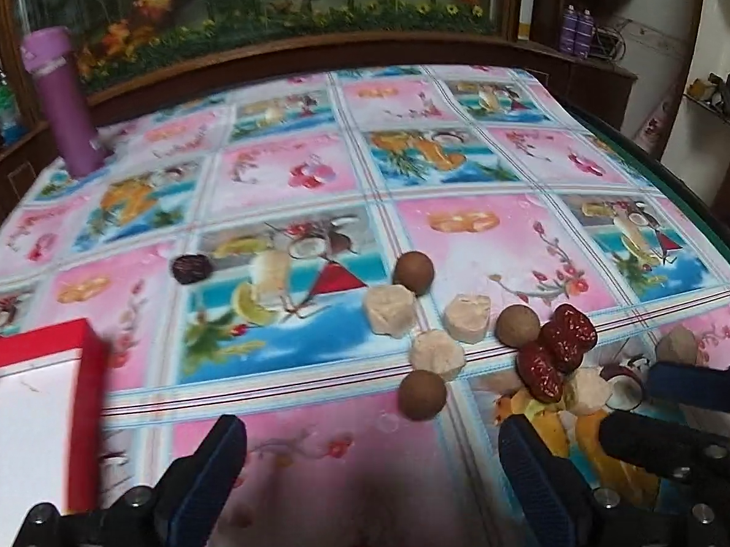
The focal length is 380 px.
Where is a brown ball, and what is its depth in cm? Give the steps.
Position in the image: (421, 389)
Edge pixels: (397, 395), (446, 395)
Apparent span = 446 - 397 = 49 px
True span ≈ 2.1 cm
Distance from the camera = focal length × true span / apparent span = 380 × 2.1 / 49 = 16.3 cm
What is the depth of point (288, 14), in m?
0.91
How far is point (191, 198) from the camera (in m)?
0.29
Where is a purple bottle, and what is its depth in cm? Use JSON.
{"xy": [83, 135], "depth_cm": 33.1}
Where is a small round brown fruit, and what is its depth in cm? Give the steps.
Position in the image: (516, 325)
Edge pixels: (507, 306), (525, 344)
Apparent span = √((525 - 507)² + (344 - 306)²) = 42 px
True span ≈ 2.1 cm
Distance from the camera = focal length × true span / apparent span = 380 × 2.1 / 42 = 19.0 cm
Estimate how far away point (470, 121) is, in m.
0.39
